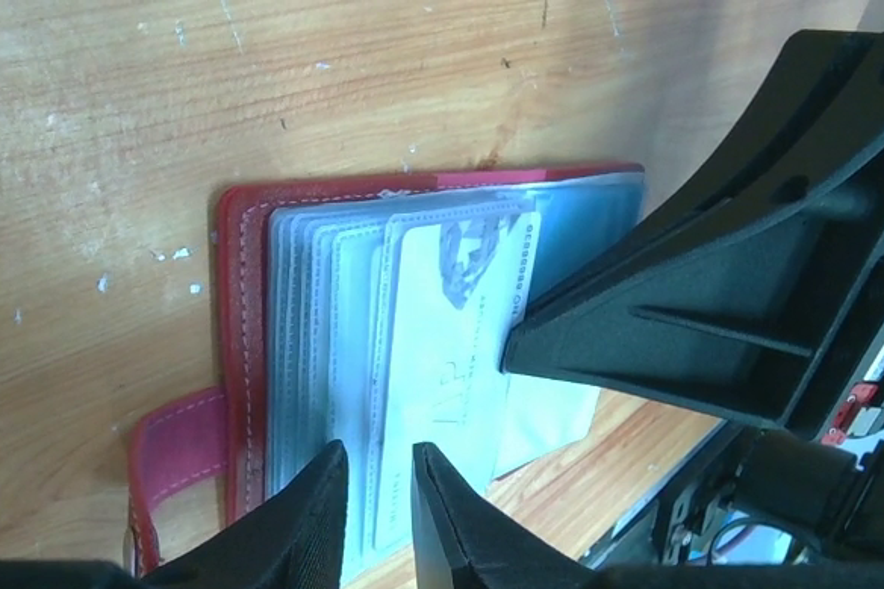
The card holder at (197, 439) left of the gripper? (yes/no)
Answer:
yes
